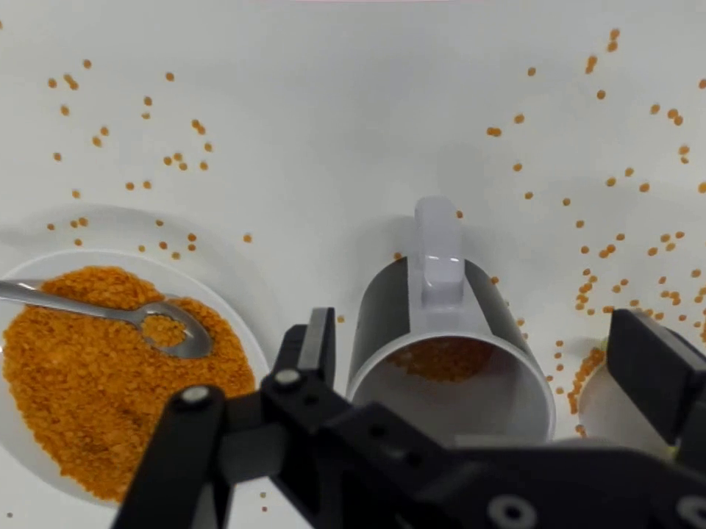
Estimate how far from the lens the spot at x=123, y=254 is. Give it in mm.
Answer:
279
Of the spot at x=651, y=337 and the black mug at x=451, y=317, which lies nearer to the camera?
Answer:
spot at x=651, y=337
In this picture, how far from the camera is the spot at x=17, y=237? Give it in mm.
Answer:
298
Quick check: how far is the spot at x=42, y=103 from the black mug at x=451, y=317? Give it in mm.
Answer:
239
